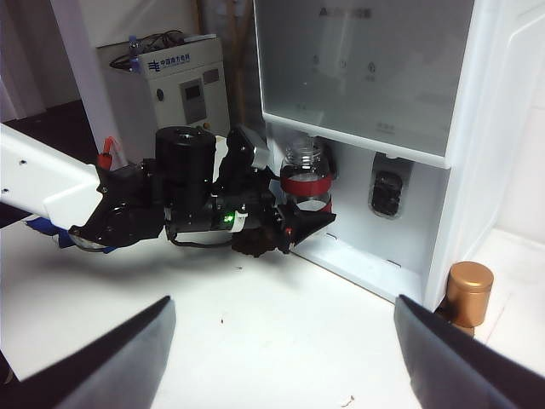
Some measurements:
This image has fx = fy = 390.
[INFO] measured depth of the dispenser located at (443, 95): 33.1 cm
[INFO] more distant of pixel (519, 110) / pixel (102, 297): pixel (102, 297)
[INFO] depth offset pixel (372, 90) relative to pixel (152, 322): 28.1 cm
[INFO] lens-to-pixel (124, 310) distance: 52.1 cm
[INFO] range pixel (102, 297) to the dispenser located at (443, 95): 49.2 cm
